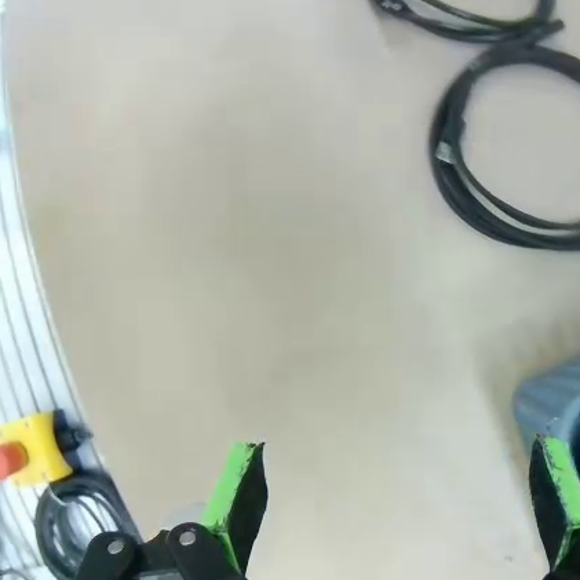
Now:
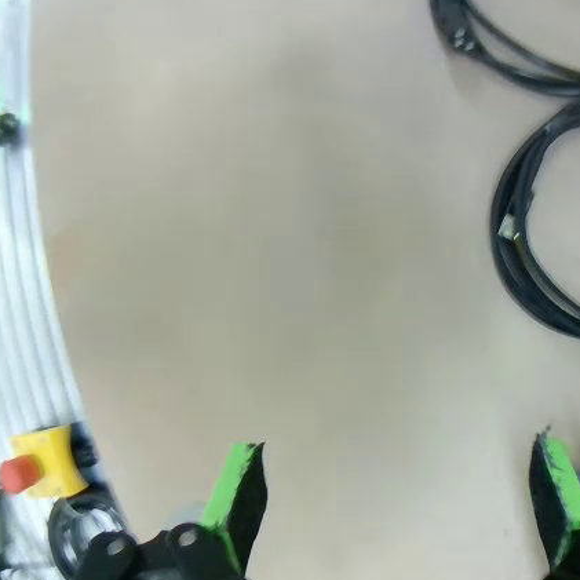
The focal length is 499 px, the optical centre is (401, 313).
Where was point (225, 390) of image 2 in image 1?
[199, 327]
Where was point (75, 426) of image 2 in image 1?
[57, 412]
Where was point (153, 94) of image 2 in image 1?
[123, 75]
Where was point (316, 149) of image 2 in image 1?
[270, 104]
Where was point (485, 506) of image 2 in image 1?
[455, 414]
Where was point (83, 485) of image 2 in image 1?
[68, 470]
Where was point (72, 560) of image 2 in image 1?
[62, 554]
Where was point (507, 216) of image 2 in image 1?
[443, 144]
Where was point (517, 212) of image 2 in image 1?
[452, 140]
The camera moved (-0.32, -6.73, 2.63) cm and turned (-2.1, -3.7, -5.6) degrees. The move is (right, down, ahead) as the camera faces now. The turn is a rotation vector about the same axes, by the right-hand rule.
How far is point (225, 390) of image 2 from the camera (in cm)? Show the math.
Match in image 1: (199, 327)
Lens distortion: too large to triangulate
Estimated depth ~ 31.7 cm
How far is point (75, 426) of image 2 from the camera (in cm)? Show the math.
Match in image 1: (57, 412)
Lens distortion: too large to triangulate
Estimated depth ~ 45.8 cm
